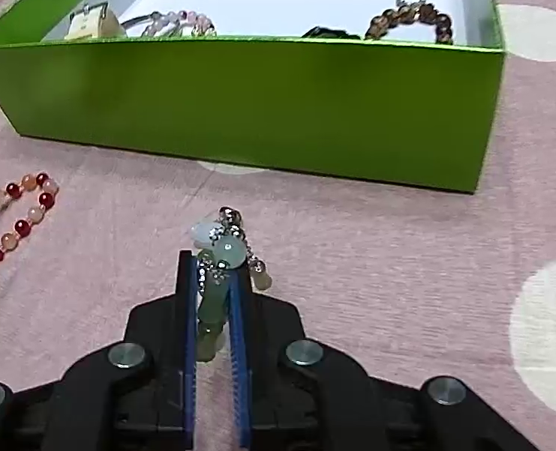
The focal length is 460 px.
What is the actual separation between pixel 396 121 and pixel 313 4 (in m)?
0.17

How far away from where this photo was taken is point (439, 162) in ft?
0.60

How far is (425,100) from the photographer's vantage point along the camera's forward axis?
15.8cm

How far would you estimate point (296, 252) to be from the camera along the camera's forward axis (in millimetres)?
191

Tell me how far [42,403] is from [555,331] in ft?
0.55

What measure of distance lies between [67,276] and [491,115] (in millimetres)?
192

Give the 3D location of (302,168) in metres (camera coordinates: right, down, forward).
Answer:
(0.011, -0.026, 0.211)

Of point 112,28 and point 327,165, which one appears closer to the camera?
point 327,165

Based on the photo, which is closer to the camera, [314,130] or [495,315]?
[495,315]

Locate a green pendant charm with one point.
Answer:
(225, 254)

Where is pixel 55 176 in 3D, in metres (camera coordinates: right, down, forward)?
(-0.125, -0.025, 0.239)

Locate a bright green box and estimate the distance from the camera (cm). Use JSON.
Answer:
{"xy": [251, 103], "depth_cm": 18.4}

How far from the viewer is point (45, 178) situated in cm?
23.3

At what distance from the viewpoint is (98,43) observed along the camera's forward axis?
176 mm

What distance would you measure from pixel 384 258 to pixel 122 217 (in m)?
0.12

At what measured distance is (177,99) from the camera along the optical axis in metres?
0.19

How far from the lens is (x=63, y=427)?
0.06 m

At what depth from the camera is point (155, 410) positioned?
0.229 feet
